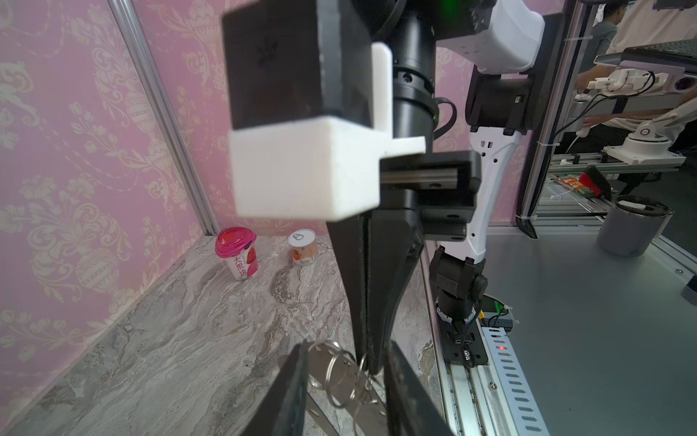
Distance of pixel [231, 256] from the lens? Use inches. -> 23.1
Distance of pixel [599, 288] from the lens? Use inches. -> 19.8
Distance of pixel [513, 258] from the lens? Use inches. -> 23.7
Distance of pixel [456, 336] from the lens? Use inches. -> 17.4
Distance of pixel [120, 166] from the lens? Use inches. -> 23.9
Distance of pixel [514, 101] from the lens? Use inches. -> 12.6
